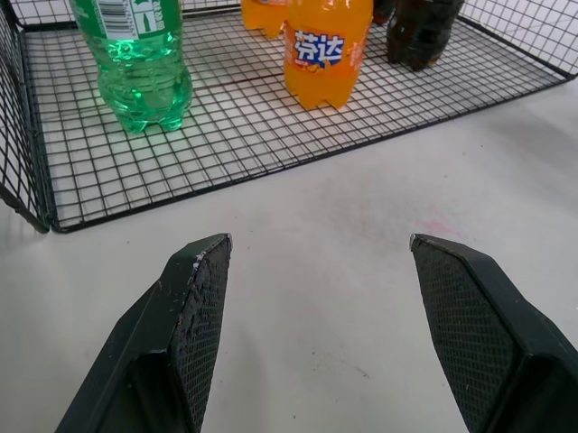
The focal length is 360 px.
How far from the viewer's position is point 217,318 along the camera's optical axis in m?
0.085

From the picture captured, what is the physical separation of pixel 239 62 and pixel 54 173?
0.620ft

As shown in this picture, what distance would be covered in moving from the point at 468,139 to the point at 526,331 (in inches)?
10.08

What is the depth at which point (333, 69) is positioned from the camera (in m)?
0.260

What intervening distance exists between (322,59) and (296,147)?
67 millimetres

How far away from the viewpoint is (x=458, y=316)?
2.99 inches

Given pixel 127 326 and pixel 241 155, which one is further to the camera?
pixel 241 155

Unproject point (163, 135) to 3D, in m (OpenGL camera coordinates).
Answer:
(-0.089, 0.058, -0.249)

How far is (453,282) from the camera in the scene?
7.9 centimetres

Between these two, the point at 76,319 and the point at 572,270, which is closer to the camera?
the point at 76,319

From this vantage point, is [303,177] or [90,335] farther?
[303,177]

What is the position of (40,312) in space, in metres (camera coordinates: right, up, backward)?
(-0.112, -0.043, -0.157)

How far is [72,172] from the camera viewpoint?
0.706 ft

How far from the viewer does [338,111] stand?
29.0 cm

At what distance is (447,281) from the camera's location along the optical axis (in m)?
0.082

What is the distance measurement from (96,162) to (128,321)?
0.193 m

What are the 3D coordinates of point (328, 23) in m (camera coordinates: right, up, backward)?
(0.026, 0.129, -0.234)

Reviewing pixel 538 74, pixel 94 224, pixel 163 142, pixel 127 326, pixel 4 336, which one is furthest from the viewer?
pixel 538 74

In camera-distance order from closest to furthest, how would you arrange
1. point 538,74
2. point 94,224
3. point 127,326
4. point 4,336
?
point 127,326, point 4,336, point 94,224, point 538,74

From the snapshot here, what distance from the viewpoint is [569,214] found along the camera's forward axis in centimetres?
23.4

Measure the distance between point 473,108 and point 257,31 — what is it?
22.8cm

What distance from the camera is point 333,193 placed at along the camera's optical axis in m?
0.226

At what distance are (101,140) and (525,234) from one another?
0.282 metres
